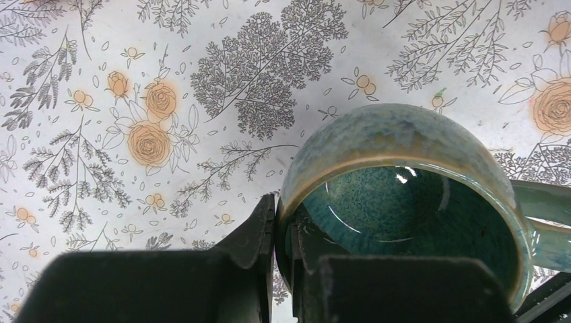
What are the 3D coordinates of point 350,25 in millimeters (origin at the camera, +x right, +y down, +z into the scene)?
(47, -103, 213)

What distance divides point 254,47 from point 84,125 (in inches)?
6.54

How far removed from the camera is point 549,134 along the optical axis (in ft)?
0.71

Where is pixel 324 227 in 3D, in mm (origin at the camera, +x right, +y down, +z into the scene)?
(21, 36, 167)

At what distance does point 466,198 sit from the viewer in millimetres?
142

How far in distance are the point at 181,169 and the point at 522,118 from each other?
276 millimetres

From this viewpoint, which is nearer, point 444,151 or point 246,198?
point 444,151

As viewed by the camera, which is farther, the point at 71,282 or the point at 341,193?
the point at 341,193

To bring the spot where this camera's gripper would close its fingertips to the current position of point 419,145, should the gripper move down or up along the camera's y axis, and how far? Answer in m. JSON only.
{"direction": "up", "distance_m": 0.026}

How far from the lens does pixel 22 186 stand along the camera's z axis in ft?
0.90

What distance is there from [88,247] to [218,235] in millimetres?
136

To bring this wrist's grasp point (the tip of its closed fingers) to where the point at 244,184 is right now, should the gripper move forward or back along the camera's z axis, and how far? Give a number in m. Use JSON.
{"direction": "forward", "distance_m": 0.102}

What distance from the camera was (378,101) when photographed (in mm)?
224

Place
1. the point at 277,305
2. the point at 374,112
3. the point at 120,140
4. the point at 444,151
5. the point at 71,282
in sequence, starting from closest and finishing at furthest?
1. the point at 71,282
2. the point at 444,151
3. the point at 374,112
4. the point at 120,140
5. the point at 277,305

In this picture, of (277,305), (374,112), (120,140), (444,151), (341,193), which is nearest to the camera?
(444,151)

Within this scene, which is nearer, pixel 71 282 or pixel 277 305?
pixel 71 282

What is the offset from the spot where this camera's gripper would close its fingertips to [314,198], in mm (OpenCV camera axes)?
(18, 1, 19)

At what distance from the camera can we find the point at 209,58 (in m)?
0.23

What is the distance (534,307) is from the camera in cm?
25.2

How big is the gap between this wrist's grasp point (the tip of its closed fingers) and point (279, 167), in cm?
9.7

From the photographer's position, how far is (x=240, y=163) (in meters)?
0.25

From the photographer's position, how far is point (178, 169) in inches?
10.00

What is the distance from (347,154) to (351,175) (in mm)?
65

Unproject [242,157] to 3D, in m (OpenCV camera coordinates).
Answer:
(-0.038, -0.006, 0.246)

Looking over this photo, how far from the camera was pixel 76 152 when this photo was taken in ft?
0.85

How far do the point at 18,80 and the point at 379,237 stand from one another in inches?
12.61

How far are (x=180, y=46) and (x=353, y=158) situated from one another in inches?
7.48
